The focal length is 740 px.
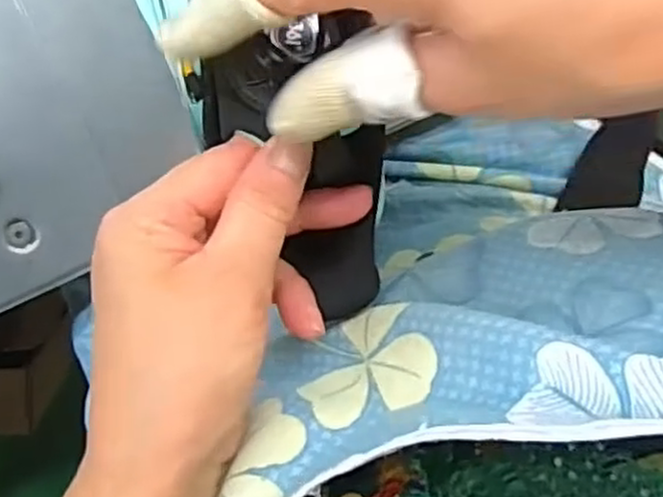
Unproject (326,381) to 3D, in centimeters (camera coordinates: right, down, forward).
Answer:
(-0.3, 4.6, 26.4)

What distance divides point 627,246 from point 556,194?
0.074 metres

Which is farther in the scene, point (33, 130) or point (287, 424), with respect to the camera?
point (33, 130)

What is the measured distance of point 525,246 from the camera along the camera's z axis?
0.282 m

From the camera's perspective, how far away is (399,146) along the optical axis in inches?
14.37

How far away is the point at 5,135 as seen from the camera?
1.092 ft

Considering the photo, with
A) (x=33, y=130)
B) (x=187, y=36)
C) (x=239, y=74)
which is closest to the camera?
(x=187, y=36)

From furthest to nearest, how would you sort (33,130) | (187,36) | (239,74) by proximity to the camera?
(33,130)
(239,74)
(187,36)

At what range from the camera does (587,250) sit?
0.896ft

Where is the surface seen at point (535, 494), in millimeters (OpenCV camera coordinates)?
(49, 60, 197)

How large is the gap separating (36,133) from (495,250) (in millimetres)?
211

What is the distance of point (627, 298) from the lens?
250 mm

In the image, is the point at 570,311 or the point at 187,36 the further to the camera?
the point at 570,311

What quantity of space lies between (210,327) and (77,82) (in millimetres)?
173

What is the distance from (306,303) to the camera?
0.832 ft

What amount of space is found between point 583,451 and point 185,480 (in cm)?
10.6

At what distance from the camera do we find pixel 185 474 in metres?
0.209

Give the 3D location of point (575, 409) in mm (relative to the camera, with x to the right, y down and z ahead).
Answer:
(61, 40, 204)

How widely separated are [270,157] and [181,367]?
7.3cm

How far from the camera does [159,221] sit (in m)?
0.223

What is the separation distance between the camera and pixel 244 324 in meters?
0.213

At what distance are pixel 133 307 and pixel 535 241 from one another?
151mm
